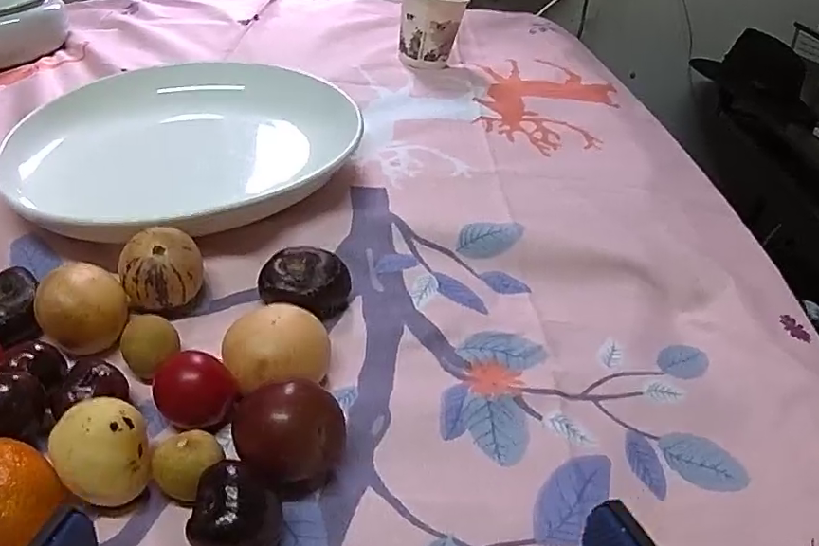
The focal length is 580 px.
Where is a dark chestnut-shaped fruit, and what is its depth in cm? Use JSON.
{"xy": [234, 516], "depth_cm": 17.7}
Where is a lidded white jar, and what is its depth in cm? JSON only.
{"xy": [17, 26], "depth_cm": 54.2}
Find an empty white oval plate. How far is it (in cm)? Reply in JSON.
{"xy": [179, 151], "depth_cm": 39.2}
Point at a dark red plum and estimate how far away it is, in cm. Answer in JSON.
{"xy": [290, 435], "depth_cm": 19.8}
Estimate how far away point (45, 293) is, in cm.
24.5
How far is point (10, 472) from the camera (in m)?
0.170
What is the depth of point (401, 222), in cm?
33.4
